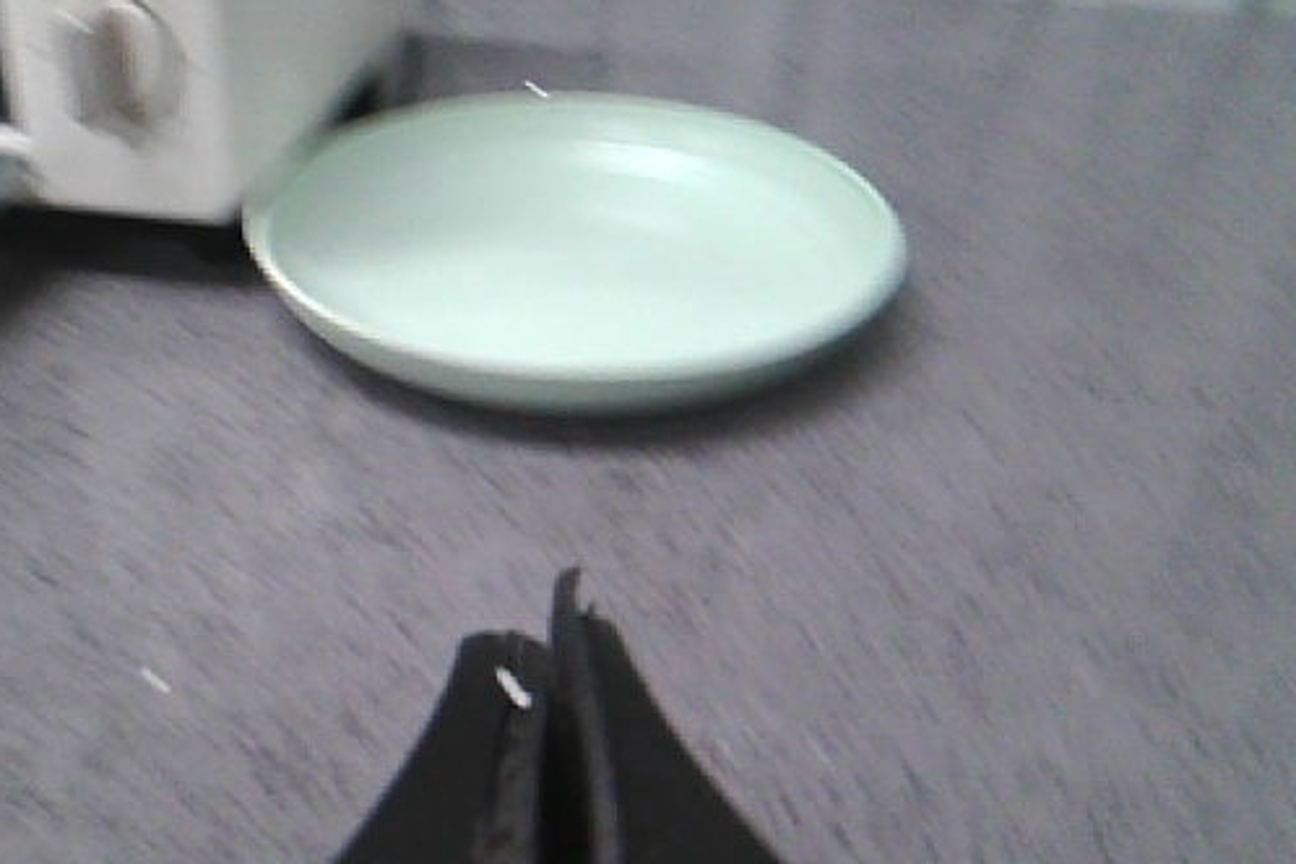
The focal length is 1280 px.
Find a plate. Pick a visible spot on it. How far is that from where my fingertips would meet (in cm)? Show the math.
Where the fingertips would meet: pixel (550, 727), depth ≈ 11.7 cm
Plate: pixel (521, 251), depth ≈ 42.2 cm
Forward = object depth − fingertip depth = 42.2 − 11.7 = 30.5 cm
Right of the fingertips ≈ -0.2 cm
Down from the fingertips ≈ -7.3 cm
Distance = √(forward² + right² + down²) = √(30.5² + (-0.2)² + (-7.3)²) = 31.4 cm
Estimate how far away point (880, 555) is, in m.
0.30
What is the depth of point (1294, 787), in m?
0.24
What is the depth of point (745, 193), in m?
0.45
